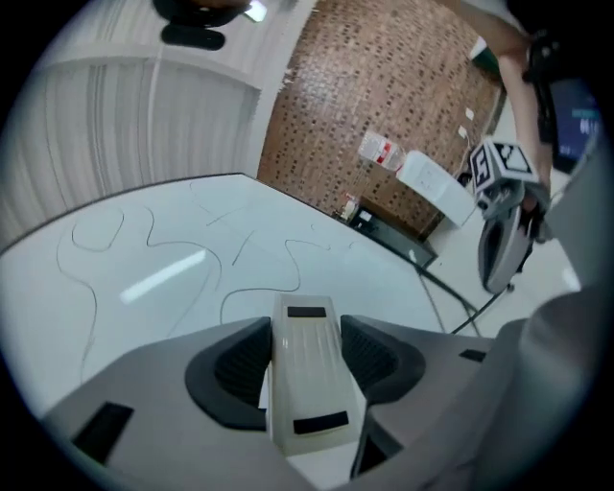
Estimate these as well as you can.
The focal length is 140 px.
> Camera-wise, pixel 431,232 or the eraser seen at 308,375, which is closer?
the eraser seen at 308,375
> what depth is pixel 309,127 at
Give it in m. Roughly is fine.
approx. 1.48 m
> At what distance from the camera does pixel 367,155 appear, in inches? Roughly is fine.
approx. 47 in
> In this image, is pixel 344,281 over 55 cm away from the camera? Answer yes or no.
no
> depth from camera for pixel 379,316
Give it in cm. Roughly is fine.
approx. 24 cm
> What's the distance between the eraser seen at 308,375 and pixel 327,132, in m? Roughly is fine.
approx. 1.97 m
